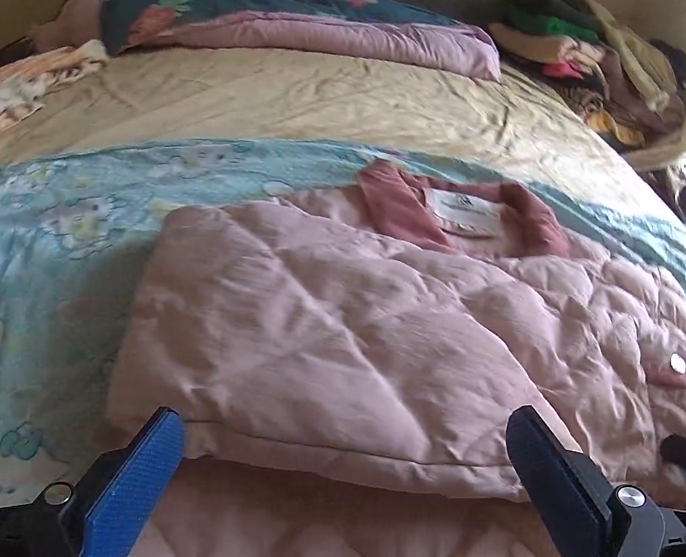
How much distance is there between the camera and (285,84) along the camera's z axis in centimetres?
71.3

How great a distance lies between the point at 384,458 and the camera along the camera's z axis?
146mm

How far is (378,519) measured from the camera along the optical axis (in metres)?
0.172

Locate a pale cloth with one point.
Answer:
(1, 99)

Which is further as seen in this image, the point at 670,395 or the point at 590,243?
the point at 590,243

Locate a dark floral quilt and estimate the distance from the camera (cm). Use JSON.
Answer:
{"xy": [247, 2], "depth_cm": 88.9}

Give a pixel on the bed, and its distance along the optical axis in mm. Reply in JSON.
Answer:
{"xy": [279, 99], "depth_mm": 640}

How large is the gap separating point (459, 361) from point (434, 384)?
0.056 ft

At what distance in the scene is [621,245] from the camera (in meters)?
0.466

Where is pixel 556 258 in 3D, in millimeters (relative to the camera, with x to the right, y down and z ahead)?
(195, -21, 328)

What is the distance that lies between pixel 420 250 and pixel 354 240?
0.147ft

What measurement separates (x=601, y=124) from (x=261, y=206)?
1692 mm

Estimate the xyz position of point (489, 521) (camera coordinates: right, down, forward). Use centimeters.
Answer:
(8.0, 12.9, 17.4)

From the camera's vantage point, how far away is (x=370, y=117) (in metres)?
0.631

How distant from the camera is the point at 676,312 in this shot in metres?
0.301

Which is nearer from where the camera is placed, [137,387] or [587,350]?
[137,387]

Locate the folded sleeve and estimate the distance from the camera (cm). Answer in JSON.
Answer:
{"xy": [318, 344], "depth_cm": 17.3}

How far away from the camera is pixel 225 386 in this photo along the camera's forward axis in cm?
15.5

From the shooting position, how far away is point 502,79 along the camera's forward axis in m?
1.089

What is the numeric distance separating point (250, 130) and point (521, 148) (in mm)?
489

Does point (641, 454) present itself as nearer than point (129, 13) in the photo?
Yes
